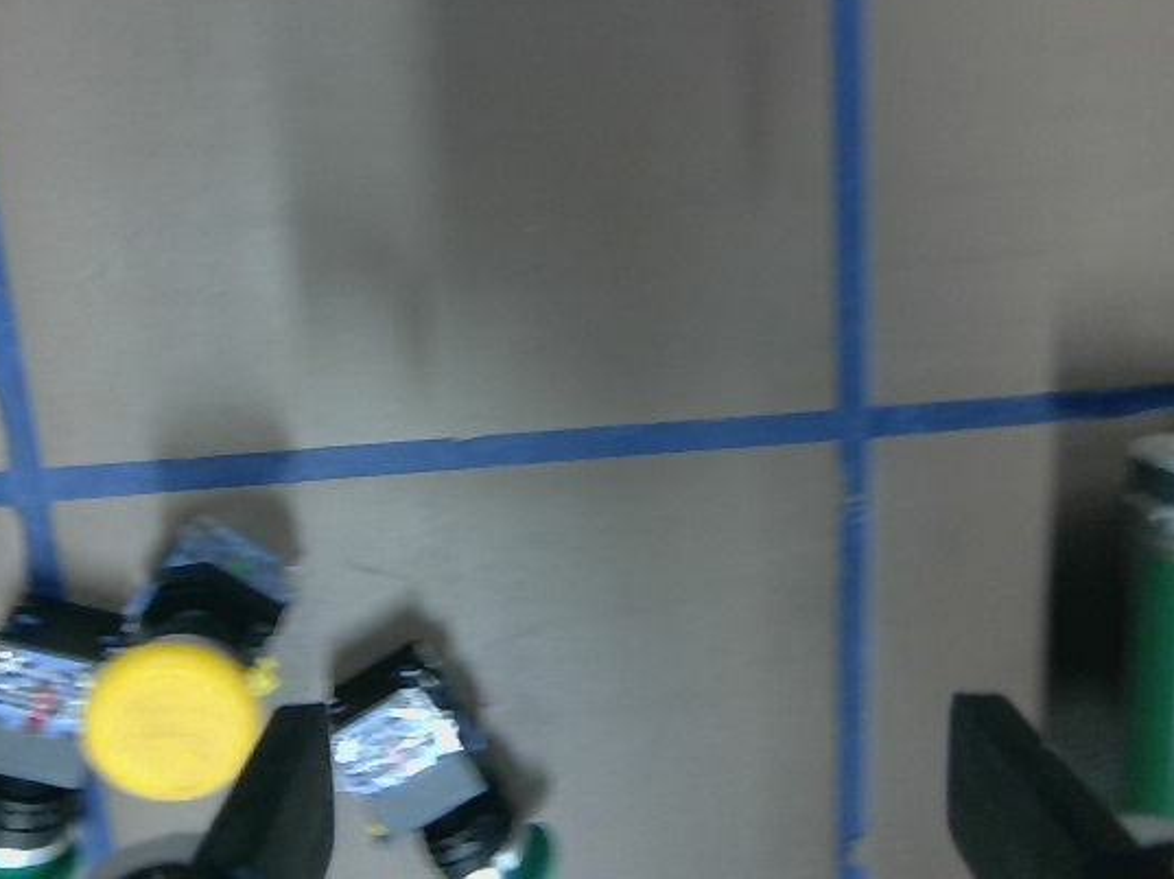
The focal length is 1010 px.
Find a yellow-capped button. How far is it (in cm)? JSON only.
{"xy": [169, 735], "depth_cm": 22.6}
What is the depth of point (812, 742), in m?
0.335
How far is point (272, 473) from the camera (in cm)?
29.3
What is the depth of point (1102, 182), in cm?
30.4
